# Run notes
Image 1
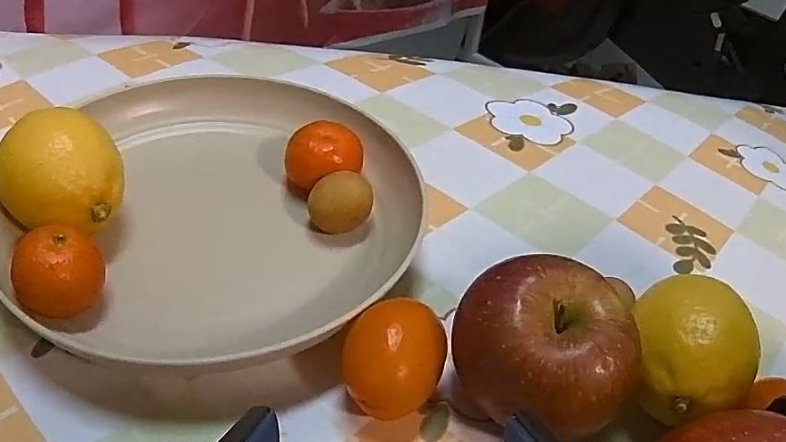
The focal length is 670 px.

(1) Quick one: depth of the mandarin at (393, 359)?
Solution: 21.8 centimetres.
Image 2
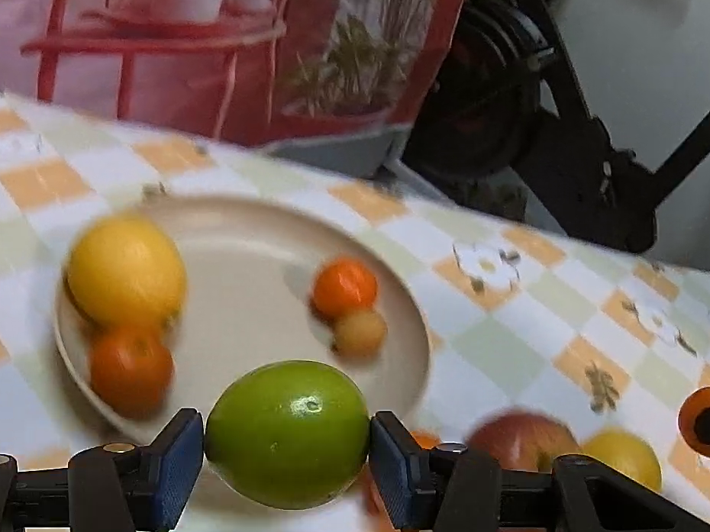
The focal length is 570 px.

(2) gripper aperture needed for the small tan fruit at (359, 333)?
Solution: 3.0 centimetres.
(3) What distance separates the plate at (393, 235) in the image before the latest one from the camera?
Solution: 29.0 centimetres.
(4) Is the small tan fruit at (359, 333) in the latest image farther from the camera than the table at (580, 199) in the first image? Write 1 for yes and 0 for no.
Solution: 0
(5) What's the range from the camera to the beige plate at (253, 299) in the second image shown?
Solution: 32.7 centimetres.
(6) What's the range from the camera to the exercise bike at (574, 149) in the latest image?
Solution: 117.9 centimetres.
